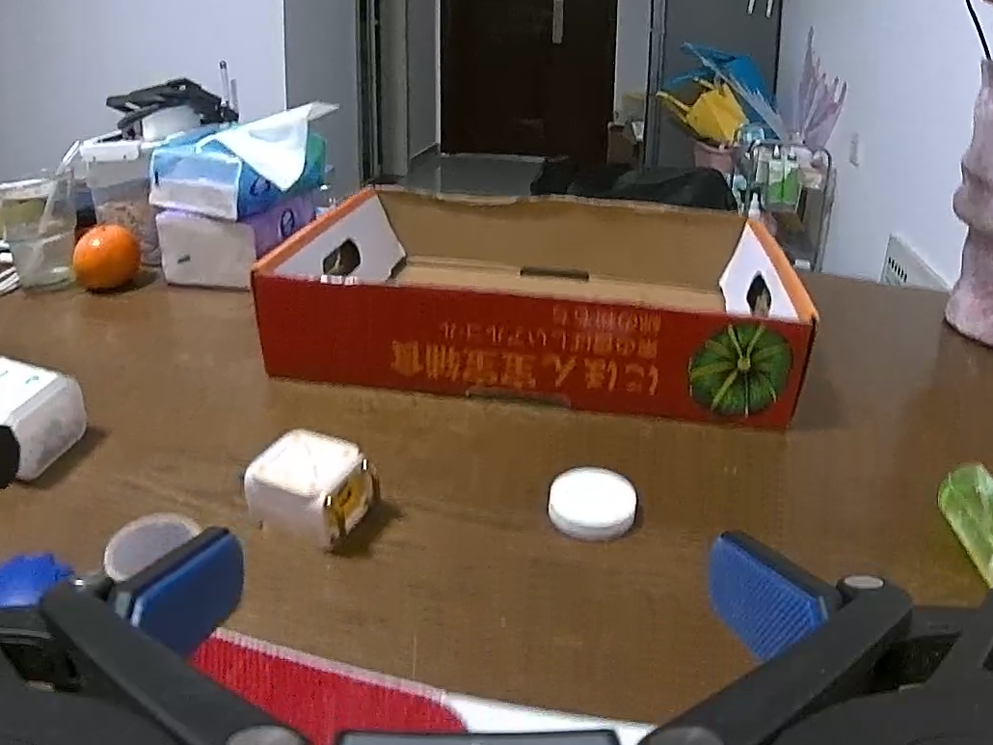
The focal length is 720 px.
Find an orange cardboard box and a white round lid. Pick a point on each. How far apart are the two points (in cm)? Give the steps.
Orange cardboard box: at (618, 308), depth ≈ 37.4 cm
White round lid: at (591, 504), depth ≈ 31.9 cm
Offset across the image ≈ 9.6 cm
Depth offset = 37.4 − 31.9 = 5.5 cm
Total distance = √(offset across the image² + depth offset²) = √(9.6² + 5.5²) = 11.1 cm
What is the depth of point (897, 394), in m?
0.432
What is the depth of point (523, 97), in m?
4.592
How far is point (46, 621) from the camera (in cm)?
7.5
